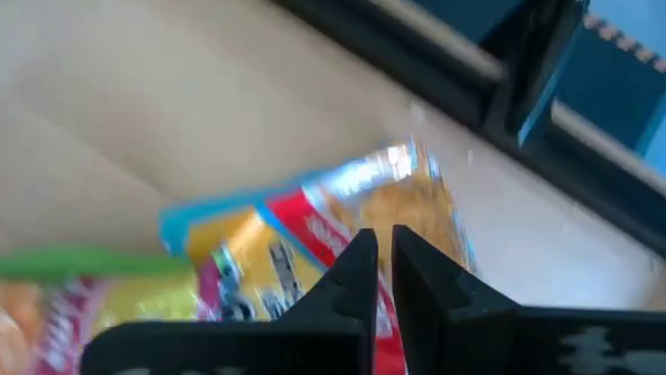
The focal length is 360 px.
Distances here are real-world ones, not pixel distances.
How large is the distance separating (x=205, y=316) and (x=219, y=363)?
0.410 feet

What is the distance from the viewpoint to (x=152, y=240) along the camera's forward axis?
167 millimetres

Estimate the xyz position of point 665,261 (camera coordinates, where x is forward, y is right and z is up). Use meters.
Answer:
(0.175, 0.166, -0.037)

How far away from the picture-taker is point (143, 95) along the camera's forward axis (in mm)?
171

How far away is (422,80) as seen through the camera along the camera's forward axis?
0.551ft

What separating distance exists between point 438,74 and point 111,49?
0.500 ft

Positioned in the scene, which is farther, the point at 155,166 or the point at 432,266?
the point at 155,166

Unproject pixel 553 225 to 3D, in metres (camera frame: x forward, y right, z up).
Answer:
(0.175, 0.108, -0.019)

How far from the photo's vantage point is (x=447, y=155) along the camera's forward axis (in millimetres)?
175

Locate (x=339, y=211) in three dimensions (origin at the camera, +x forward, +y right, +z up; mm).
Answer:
(166, 3, -11)

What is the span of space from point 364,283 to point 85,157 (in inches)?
6.19

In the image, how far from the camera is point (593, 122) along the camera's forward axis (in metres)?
0.180

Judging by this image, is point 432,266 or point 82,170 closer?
point 432,266

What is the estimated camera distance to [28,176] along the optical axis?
0.545 feet

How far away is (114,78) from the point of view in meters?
0.171

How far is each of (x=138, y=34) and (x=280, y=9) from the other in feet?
0.222

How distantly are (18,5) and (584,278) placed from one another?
0.297 meters

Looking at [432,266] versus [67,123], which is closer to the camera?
[432,266]

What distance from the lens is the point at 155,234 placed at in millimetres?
167

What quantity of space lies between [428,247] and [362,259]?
0.018m

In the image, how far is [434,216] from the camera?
6.70 inches
